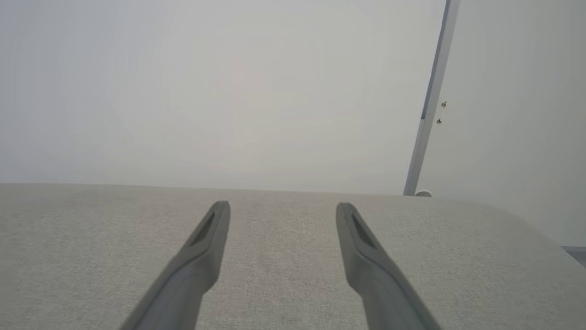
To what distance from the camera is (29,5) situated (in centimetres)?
45.4

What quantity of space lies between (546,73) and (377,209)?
1.703 ft

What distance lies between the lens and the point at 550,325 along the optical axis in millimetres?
240

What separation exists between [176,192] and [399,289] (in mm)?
430

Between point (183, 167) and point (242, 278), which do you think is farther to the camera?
point (183, 167)

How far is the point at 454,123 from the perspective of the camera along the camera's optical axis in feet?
2.040

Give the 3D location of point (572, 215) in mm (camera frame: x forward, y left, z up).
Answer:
(720, -732, -133)

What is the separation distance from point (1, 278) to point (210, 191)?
26.7 cm

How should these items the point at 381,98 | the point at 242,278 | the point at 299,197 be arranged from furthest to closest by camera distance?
the point at 381,98
the point at 299,197
the point at 242,278

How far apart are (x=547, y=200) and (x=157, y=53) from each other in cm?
97.5

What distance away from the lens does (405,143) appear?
59.2cm

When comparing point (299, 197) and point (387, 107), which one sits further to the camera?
point (387, 107)

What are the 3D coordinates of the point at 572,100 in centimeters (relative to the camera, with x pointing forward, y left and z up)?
(60.7, -62.1, 14.5)

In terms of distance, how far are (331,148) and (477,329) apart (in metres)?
0.405

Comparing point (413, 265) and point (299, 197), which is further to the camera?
point (299, 197)

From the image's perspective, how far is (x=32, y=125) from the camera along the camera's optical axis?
0.545m

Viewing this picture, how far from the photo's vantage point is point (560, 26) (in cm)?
54.6

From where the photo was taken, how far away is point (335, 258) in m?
0.301

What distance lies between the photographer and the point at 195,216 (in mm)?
364

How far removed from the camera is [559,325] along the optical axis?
0.788ft

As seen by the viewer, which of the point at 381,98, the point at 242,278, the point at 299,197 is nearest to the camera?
the point at 242,278

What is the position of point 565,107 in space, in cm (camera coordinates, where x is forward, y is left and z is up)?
(61.3, -61.0, 13.0)

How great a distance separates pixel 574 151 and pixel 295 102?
2.233 feet
